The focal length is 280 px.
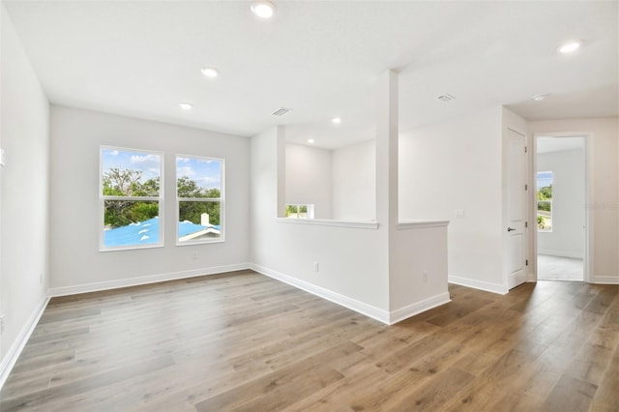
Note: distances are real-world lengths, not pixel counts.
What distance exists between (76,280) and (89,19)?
3547 millimetres

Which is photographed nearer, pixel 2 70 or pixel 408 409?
pixel 408 409

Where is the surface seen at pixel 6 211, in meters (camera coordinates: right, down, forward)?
(-2.33, 0.04, 2.14)

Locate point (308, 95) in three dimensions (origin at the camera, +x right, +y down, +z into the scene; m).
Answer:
(-0.02, -1.42, 3.59)

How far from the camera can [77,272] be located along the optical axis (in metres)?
4.03

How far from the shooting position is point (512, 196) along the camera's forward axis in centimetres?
417

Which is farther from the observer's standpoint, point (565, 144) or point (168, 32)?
point (565, 144)

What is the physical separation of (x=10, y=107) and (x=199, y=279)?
3.34 metres

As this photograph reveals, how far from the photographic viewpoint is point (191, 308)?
3424 mm

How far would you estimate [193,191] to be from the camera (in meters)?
5.09

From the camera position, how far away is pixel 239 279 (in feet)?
15.5

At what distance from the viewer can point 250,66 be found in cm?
284

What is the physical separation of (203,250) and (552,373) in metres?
4.85

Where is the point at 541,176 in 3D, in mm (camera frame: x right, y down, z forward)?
(6302, -802, 7598)

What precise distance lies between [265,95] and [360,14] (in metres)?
1.76

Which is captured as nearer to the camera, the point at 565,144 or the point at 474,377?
the point at 474,377

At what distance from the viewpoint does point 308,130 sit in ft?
17.1

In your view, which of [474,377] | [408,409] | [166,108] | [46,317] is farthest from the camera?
[166,108]

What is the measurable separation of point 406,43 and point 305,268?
307cm

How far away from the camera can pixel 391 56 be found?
2662mm

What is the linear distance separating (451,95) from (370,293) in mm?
2666

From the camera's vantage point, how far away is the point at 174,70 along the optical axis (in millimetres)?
2916

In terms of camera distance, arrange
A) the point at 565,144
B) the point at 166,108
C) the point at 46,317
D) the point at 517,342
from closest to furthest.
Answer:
the point at 517,342
the point at 46,317
the point at 166,108
the point at 565,144
